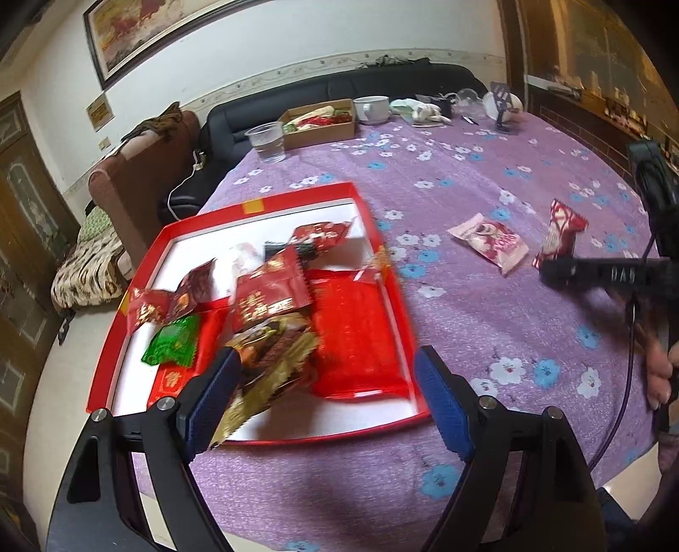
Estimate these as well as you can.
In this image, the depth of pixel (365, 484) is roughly 112 mm.
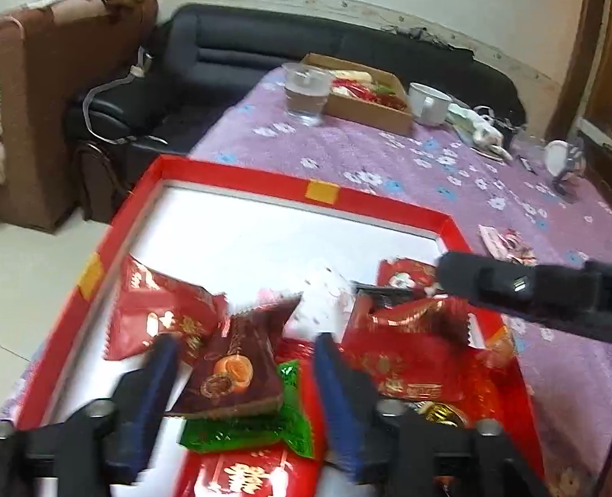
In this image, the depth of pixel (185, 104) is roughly 1389 mm.
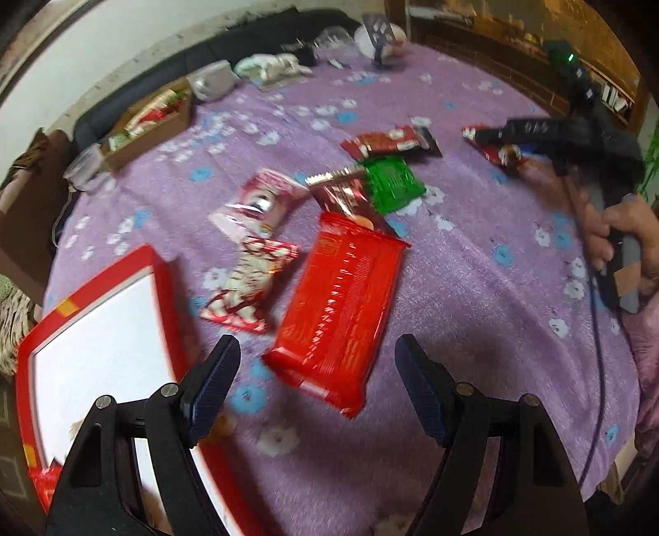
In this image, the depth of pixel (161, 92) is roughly 426 mm.
